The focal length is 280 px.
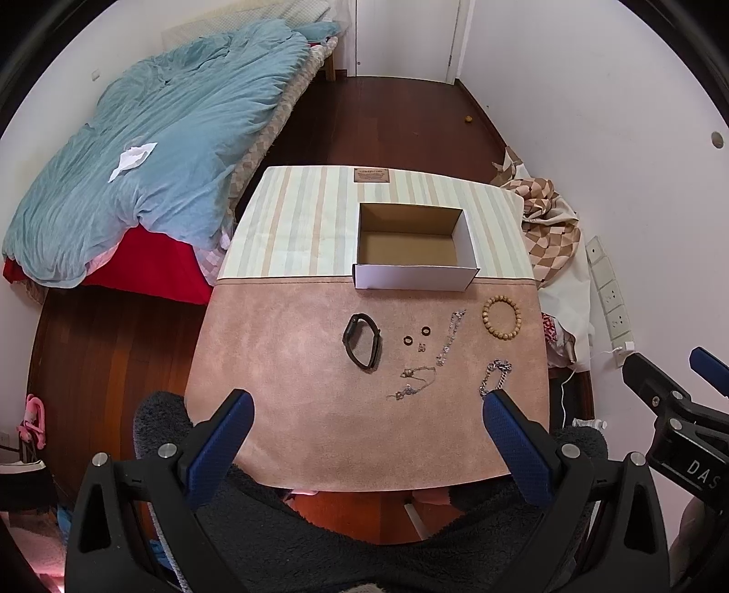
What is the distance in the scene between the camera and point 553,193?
34.62 inches

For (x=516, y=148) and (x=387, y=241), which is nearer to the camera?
(x=387, y=241)

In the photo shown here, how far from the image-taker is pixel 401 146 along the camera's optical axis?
1.30m

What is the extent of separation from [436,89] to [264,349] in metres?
2.39

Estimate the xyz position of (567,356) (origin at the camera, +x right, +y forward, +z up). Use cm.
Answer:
(62.9, 70.1, -14.5)

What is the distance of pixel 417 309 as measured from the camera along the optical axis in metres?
0.42

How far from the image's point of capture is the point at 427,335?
0.41 m

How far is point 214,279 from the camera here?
0.60m

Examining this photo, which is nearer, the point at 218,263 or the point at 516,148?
the point at 218,263

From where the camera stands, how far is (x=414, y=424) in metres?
0.35

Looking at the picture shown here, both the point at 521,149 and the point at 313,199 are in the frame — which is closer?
the point at 313,199

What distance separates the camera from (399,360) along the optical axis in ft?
1.28

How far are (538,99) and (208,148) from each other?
136.7 cm

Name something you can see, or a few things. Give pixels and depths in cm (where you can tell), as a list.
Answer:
- table [283, 434]: 34.2 cm
- bead bracelet [501, 316]
- box [413, 249]: 46.6 cm
- watch [362, 340]: 40.1 cm

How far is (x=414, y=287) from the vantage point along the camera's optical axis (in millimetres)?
428

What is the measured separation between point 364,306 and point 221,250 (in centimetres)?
36.4

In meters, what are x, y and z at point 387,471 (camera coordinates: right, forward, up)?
(0.029, 0.326, -0.214)

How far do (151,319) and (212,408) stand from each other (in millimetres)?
805
